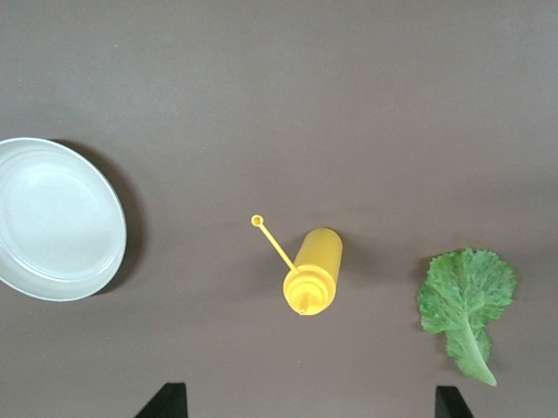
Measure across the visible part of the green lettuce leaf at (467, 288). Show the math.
Physical size ≈ 13.4 cm
Edges: (453, 357), (475, 251)
Size in the image = √((475 − 453)² + (357 − 251)²) = 108 px
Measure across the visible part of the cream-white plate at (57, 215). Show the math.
Physical size ≈ 19.5 cm
Edges: (58, 143), (58, 300)
Size in the image = 300 − 143 = 157 px
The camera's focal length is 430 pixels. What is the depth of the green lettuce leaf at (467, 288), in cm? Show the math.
Depth = focal length × physical size ÷ size in the image = 430 × 13.4 ÷ 108 = 53.4 cm
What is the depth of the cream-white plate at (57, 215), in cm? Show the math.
Depth = focal length × physical size ÷ size in the image = 430 × 19.5 ÷ 157 = 53.4 cm
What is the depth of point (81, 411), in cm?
59.7
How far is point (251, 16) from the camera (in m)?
0.445
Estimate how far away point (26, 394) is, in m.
0.594
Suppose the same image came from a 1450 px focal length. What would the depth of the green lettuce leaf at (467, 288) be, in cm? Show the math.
Depth = focal length × physical size ÷ size in the image = 1450 × 13.4 ÷ 108 = 179.9 cm
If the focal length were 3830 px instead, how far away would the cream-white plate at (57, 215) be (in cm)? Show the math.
Depth = focal length × physical size ÷ size in the image = 3830 × 19.5 ÷ 157 = 475.7 cm
